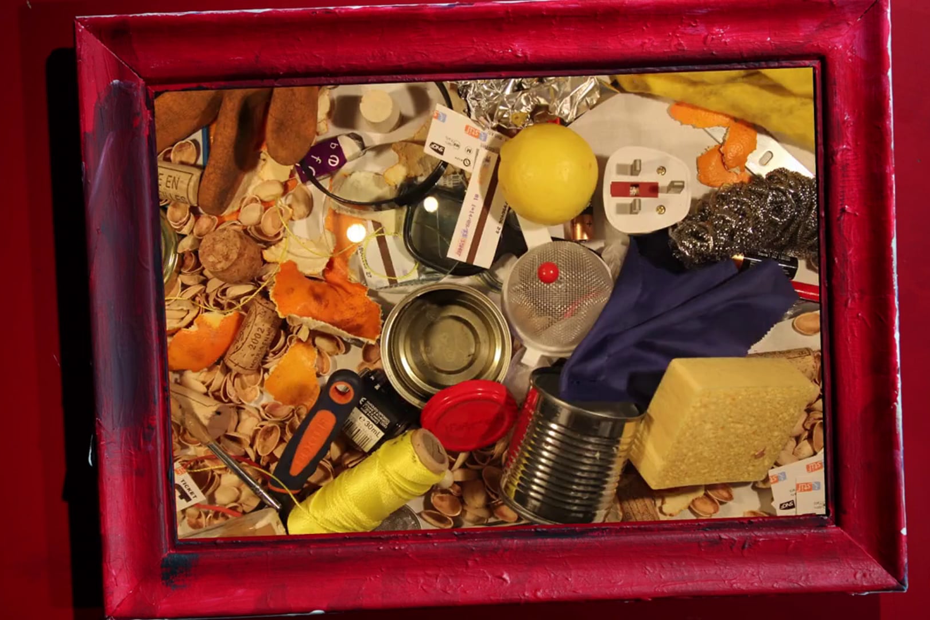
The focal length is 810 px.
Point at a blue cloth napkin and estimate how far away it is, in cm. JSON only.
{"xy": [671, 321], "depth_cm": 45.5}
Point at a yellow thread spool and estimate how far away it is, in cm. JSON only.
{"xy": [372, 487], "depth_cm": 45.7}
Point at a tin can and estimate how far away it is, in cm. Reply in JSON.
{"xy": [566, 454], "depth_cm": 45.1}
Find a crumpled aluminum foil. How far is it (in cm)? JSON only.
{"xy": [529, 98], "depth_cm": 45.9}
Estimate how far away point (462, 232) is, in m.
0.466
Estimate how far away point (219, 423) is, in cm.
46.8
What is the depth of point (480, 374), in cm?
46.9
